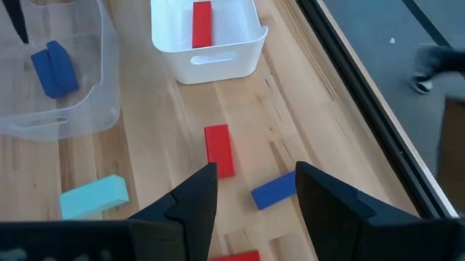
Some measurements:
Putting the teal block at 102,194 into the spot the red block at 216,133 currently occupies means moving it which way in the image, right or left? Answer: right
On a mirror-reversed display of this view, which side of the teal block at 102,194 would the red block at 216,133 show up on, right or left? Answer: left
